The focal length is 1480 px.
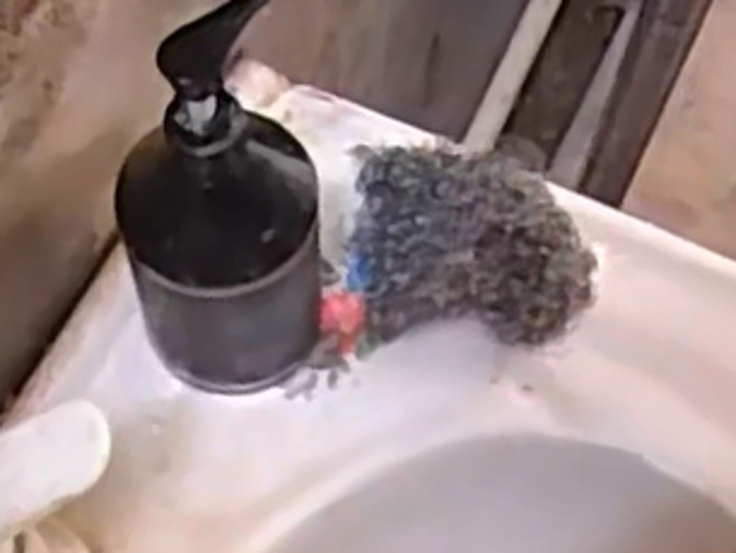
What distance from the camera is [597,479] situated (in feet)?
1.93

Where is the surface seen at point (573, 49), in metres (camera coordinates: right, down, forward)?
(0.204, -0.227, 1.500)

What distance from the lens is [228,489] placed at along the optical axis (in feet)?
1.86

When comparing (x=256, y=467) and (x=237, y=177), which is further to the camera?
(x=256, y=467)

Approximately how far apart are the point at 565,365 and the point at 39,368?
20.7 cm

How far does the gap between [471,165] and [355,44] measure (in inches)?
11.38

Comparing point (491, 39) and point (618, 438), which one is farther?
point (491, 39)

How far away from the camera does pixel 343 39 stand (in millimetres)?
841

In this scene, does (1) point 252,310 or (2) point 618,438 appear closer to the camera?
(1) point 252,310

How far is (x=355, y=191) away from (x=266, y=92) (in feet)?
0.21

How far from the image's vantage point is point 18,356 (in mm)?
562

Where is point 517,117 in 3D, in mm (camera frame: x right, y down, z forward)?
(145, -155, 1461)

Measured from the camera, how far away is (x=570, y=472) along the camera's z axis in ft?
1.93

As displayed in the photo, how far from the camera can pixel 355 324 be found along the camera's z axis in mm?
600

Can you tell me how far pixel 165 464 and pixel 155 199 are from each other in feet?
0.38

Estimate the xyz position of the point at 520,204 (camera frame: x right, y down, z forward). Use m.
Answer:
(0.057, -0.028, 0.569)

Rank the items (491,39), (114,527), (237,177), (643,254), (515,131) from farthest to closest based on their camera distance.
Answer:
(515,131)
(491,39)
(643,254)
(114,527)
(237,177)

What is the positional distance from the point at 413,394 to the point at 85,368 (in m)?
0.13

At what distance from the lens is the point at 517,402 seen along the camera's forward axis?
1.947 feet

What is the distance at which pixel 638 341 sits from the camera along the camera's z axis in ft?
1.97

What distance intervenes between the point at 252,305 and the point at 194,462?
0.268 feet

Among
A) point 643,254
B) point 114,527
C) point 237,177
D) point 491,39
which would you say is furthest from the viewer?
point 491,39

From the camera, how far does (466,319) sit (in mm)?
600
